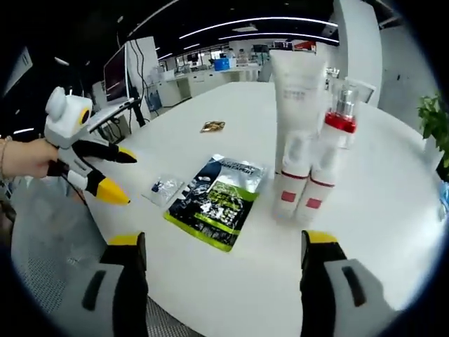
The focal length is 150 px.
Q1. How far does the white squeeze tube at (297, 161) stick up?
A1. It stands 11.7 cm high.

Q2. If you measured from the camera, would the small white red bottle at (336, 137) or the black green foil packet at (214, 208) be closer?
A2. The small white red bottle is in front.

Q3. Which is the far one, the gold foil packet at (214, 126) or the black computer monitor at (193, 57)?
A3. The black computer monitor is more distant.

